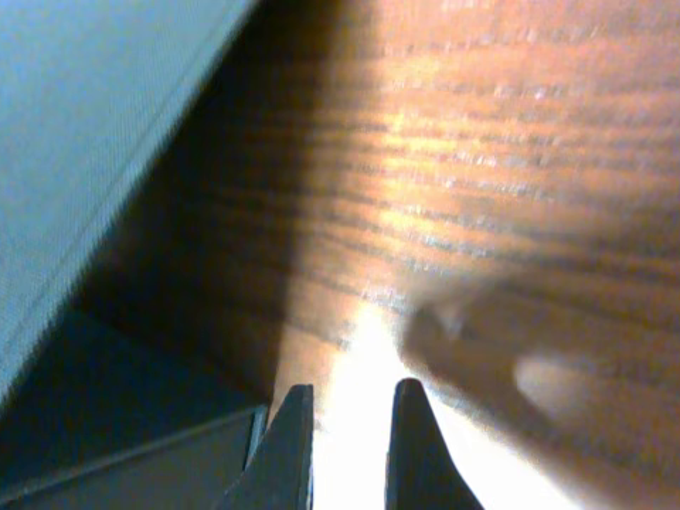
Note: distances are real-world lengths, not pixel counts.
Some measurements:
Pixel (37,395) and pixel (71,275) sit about 5.1 cm from each other.
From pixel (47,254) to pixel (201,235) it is 7.2 cm.
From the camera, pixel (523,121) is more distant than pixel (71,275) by 2.7 cm.
